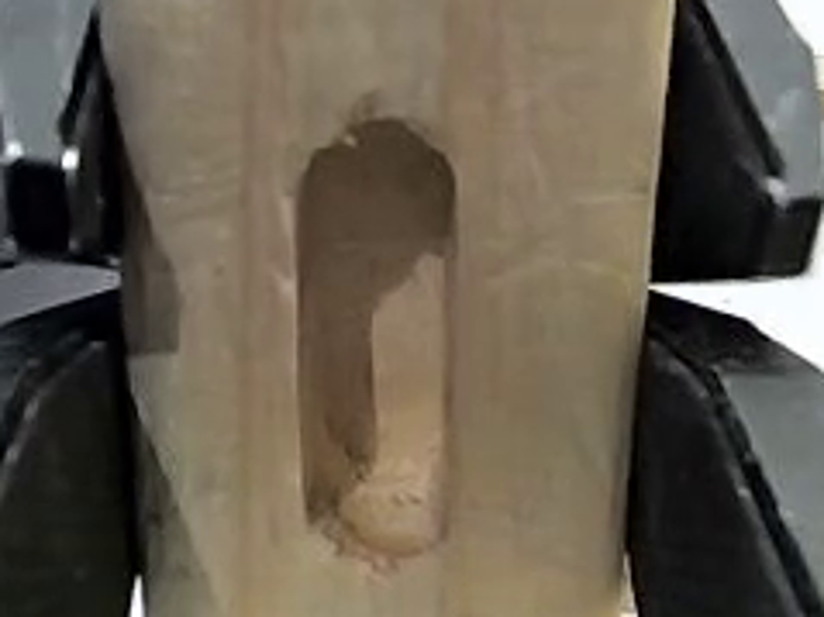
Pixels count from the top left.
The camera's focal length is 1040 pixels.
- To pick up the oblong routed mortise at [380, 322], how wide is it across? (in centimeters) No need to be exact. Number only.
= 1
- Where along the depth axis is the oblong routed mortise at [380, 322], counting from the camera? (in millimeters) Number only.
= 80
